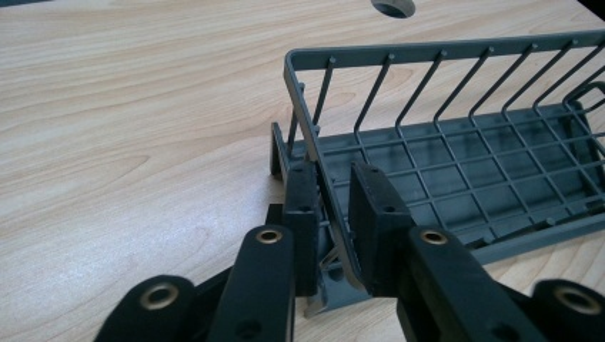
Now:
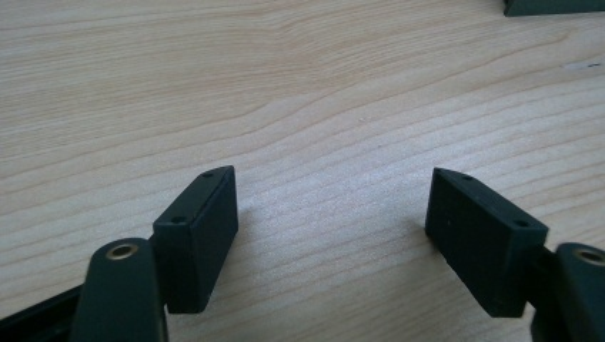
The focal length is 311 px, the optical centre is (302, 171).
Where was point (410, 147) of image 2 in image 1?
out of view
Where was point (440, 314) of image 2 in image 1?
out of view
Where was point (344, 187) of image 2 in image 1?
out of view
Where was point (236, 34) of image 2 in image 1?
out of view
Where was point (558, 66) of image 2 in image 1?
out of view
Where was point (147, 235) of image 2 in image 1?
on the gripper
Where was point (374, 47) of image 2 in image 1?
out of view
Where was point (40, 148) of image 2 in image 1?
out of view
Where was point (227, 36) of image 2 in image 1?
out of view
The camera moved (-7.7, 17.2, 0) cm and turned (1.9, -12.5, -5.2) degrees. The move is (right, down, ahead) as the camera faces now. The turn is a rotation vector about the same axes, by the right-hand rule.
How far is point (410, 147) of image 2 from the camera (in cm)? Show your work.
Same point in image 1: out of view, so can't triangulate
Estimated depth ≈ 12.8 cm
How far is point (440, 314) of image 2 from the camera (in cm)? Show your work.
Same point in image 1: out of view, so can't triangulate
Estimated depth ≈ 10.0 cm
